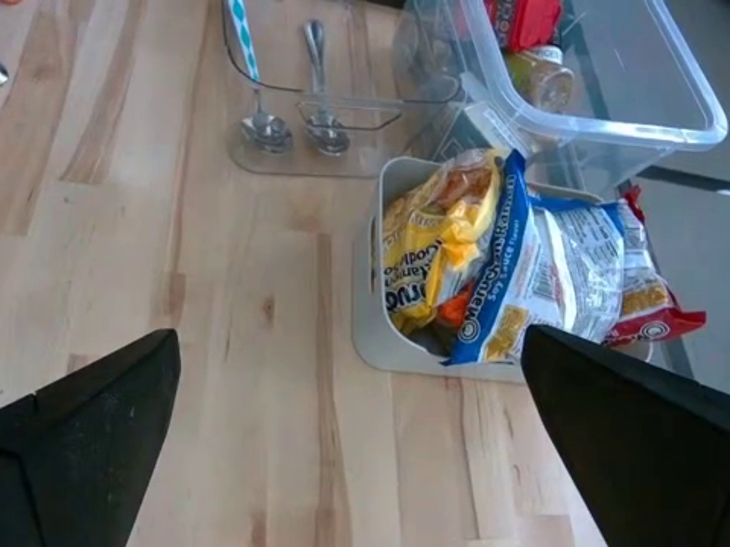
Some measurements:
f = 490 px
The z-distance from the camera to the tub at x=368, y=325 is 339 millimeters.
The depth of the surface at x=511, y=202 is 310 millimeters.
The surface at x=417, y=474 appears at a camera distance of 345 millimeters.
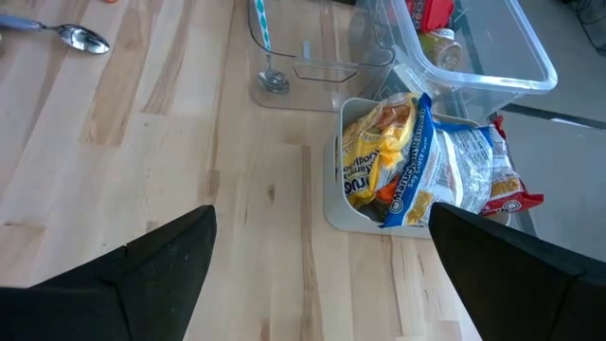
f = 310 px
The z-distance from the camera to the snack bag at x=417, y=165 is 293 millimeters.
The depth of the surface at x=436, y=207 is 105 millimeters.
The surface at x=186, y=270 appears at a camera distance of 83 millimeters.
